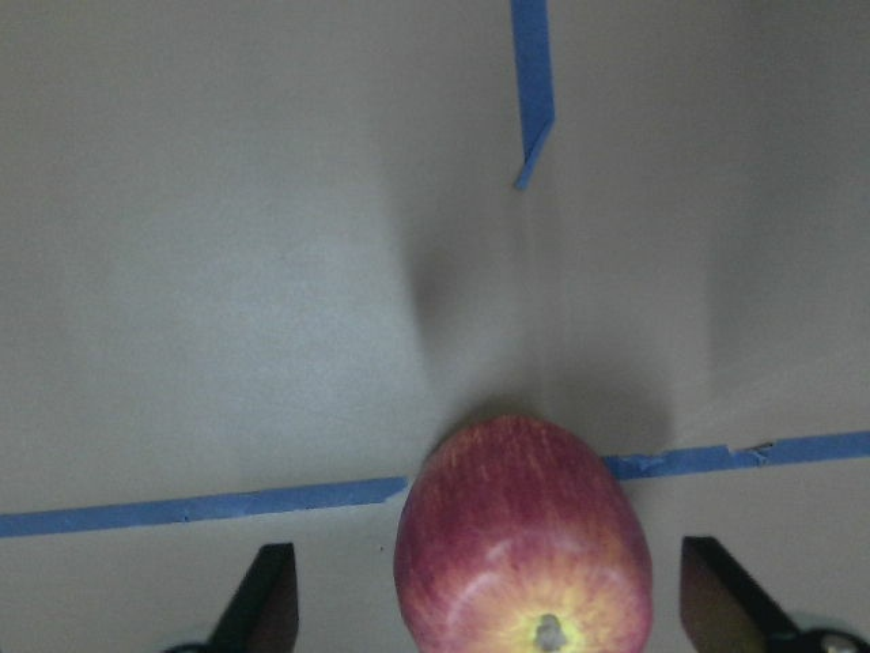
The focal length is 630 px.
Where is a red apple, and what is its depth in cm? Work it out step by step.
Location: (524, 554)
Endpoints: (398, 534), (642, 534)
Span in pixels = 642 - 398 = 244 px
True span ≈ 7.0 cm
Distance from the camera = focal length · true span / span in pixels = 630 · 7.0 / 244 = 18.1 cm
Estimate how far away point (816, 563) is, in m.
0.225
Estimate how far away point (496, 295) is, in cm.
20.0
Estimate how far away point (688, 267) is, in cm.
19.4
